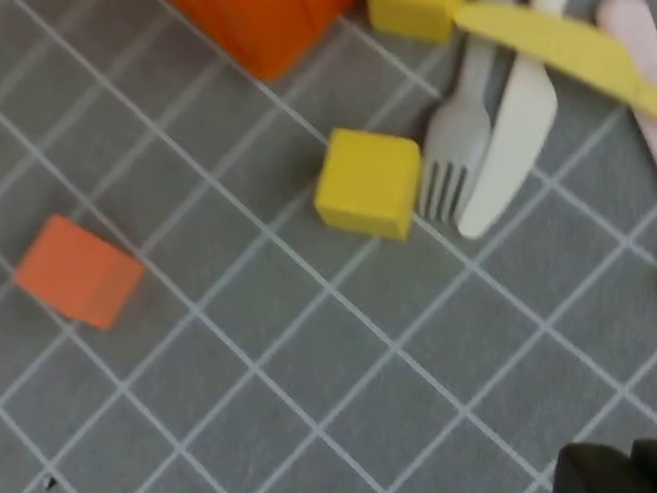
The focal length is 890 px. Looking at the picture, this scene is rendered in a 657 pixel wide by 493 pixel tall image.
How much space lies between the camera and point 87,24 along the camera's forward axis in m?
0.453

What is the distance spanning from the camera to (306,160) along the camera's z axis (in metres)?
0.415

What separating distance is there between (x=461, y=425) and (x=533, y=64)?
0.525 ft

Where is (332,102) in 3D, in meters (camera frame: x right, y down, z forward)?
(0.002, -0.067, 0.419)

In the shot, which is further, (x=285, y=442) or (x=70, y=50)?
(x=70, y=50)

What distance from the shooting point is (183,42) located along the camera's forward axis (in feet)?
1.450

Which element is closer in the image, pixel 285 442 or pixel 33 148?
pixel 285 442

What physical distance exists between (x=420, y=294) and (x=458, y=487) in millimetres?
83

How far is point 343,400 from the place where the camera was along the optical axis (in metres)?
0.384

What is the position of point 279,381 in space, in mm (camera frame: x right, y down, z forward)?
(-21, 60, 391)

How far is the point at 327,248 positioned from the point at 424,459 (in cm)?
10.2

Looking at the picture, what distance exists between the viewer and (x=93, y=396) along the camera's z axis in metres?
0.404

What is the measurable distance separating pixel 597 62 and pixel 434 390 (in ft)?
0.504

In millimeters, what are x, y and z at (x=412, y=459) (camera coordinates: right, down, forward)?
(35, 89, 373)

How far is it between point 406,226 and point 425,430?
8.8cm

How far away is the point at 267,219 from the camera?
0.411 meters

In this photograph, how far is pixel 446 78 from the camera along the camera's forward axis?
412mm

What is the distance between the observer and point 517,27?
39.5cm

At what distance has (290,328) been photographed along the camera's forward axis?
39.6 centimetres

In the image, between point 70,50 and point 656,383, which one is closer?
point 656,383

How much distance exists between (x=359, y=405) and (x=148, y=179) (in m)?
0.149
